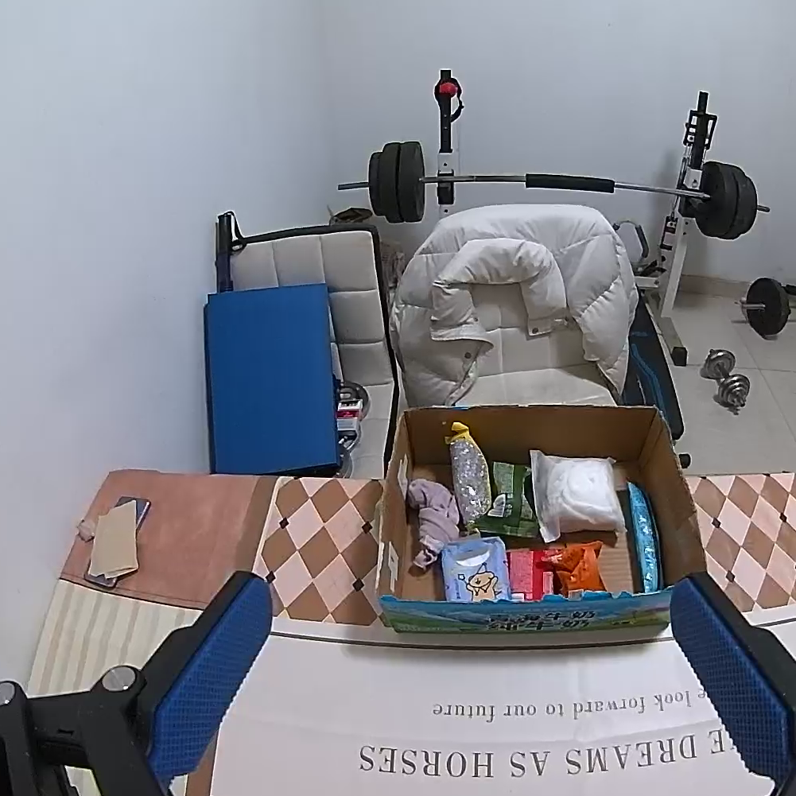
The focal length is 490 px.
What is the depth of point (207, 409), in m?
0.984
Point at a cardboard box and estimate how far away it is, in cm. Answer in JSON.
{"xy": [634, 439], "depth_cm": 61.7}
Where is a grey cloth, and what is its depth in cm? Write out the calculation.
Pixel: (432, 500)
Edge pixels: (430, 480), (438, 555)
Span in pixels = √((438 - 430)² + (555 - 480)²) = 75 px
True span ≈ 9.1 cm
Distance = focal length · true span / span in pixels = 490 · 9.1 / 75 = 59.5 cm
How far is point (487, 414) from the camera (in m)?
0.591
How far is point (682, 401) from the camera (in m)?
1.704
